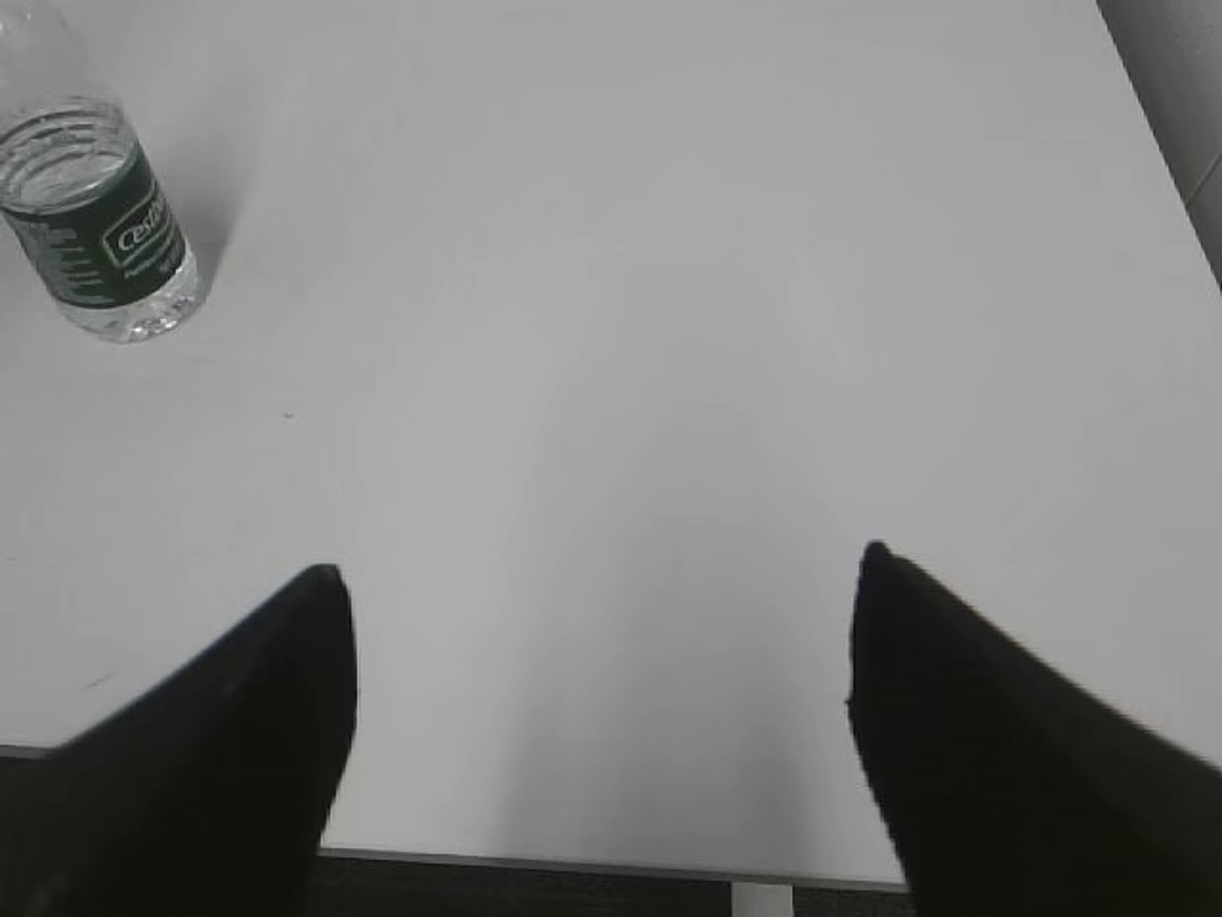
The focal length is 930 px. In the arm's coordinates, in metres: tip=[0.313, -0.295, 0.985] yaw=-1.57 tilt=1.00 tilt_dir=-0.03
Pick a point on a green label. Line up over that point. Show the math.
Green label: pixel (104, 253)
Going straight down, the gripper lands at: (562, 865)
Gap right in the picture ≈ -0.179 m
Gap up in the picture ≈ 0.211 m
Picture right, in the arm's axes = (cos(yaw), sin(yaw)) = (cos(-1.57), sin(-1.57)) = (0.001, -1.000)
Picture up, in the arm's axes = (-sin(yaw), cos(yaw)) = (1.000, 0.001)
Move = gap right × picture right + gap up × picture up = -0.179 × (0.001, -1.000) + 0.211 × (1.000, 0.001) = (0.211, 0.179) m
Target = tip + move = (0.313, -0.295) + (0.211, 0.179) = (0.524, -0.116) m
Length of the move = √(0.211² + 0.179²) = 0.277 m
Lined up before moving (within 0.02 m)? 0.277 ≥ 0.02, so no
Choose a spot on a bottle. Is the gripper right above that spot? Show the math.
Bottle: pixel (83, 201)
Going straight down, the gripper lands at: (562, 865)
Gap right in the picture ≈ -0.178 m
Gap up in the picture ≈ 0.214 m
Picture right, in the arm's axes = (cos(yaw), sin(yaw)) = (cos(-1.57), sin(-1.57)) = (0.001, -1.000)
Picture up, in the arm's axes = (-sin(yaw), cos(yaw)) = (1.000, 0.001)
Move = gap right × picture right + gap up × picture up = -0.178 × (0.001, -1.000) + 0.214 × (1.000, 0.001) = (0.214, 0.178) m
Target = tip + move = (0.313, -0.295) + (0.214, 0.178) = (0.527, -0.117) m
Length of the move = √(0.214² + 0.178²) = 0.278 m
Lined up (within 0.02 m)? 0.278 ≥ 0.02, so no
